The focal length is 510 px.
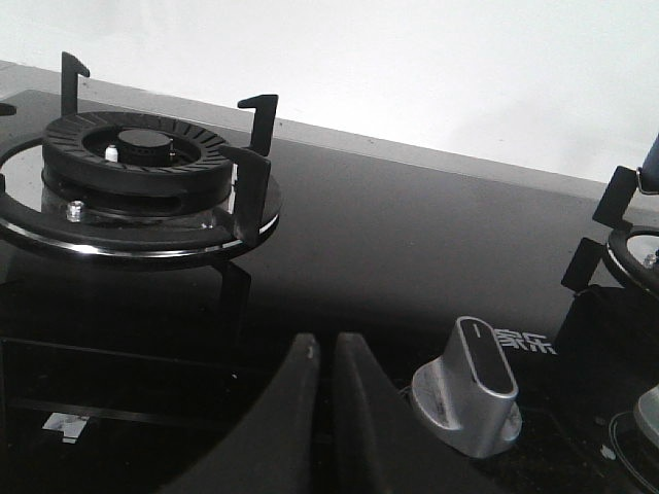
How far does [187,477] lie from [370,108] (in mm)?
546

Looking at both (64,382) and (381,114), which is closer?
(64,382)

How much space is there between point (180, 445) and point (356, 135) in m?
0.457

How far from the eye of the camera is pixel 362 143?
55.9cm

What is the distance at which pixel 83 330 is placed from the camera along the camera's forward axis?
0.680 ft

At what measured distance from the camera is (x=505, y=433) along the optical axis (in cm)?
18.3

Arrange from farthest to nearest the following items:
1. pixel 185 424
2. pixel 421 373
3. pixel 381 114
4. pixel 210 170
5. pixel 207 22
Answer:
pixel 381 114
pixel 207 22
pixel 210 170
pixel 421 373
pixel 185 424

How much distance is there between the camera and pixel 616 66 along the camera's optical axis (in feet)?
1.854

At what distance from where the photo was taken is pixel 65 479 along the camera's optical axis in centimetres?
15.0

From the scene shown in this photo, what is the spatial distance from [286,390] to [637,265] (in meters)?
0.367

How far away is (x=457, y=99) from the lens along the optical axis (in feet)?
1.888

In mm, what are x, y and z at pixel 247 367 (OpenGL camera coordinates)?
(-34, -58, -209)

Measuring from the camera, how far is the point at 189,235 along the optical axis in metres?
0.271

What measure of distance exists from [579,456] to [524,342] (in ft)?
0.242

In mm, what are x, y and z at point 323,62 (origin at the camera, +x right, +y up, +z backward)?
(-7, 178, -550)

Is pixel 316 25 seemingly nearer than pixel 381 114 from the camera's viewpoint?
Yes

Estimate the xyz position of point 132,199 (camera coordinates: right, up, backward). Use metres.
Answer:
(-0.108, 0.015, -0.279)

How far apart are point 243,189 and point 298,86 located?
0.330 meters

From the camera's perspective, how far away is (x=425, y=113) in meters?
0.581

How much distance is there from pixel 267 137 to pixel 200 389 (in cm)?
23.7

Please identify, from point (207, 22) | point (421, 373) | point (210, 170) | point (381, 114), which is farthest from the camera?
point (381, 114)

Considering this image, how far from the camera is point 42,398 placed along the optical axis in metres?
0.173

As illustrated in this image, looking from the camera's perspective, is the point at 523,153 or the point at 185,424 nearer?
the point at 185,424
